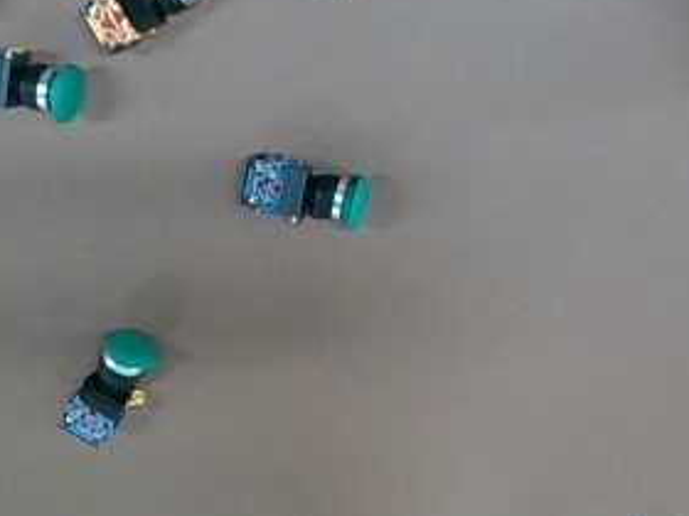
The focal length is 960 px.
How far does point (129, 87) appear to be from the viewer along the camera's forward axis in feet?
2.106

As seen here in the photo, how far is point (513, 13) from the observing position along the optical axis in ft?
1.995

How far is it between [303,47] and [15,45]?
7.55 inches

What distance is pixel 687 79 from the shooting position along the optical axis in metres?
0.609

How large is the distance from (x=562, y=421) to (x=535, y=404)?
0.024 metres

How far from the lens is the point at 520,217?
644 mm

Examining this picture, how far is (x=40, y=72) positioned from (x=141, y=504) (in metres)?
0.322

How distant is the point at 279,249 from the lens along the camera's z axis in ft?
2.177

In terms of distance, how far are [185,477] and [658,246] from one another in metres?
0.378

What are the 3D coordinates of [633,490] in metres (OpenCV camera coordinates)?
(0.211, 0.170, 0.690)

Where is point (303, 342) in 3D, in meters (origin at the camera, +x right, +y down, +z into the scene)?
(-0.028, 0.059, 0.680)

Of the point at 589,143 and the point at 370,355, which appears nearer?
the point at 589,143

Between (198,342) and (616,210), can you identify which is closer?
(616,210)

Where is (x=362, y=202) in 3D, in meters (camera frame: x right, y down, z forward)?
(0.013, -0.037, 0.626)

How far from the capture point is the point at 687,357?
2.167 feet

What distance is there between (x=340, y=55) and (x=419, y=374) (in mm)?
230

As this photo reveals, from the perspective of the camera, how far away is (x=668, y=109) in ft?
2.021

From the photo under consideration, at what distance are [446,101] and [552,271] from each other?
13.9 centimetres

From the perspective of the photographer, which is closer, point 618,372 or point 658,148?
point 658,148

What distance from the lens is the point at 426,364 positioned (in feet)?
2.222

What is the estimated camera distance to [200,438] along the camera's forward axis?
70.6 cm
